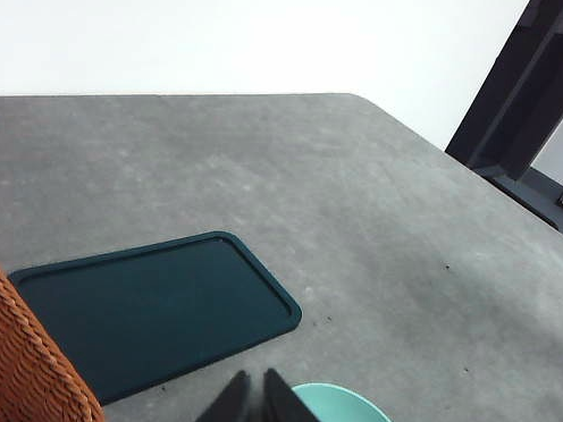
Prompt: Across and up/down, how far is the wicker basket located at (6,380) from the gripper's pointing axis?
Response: left by 184 millimeters; down by 142 millimeters

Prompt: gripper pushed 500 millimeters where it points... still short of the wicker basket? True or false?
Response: false

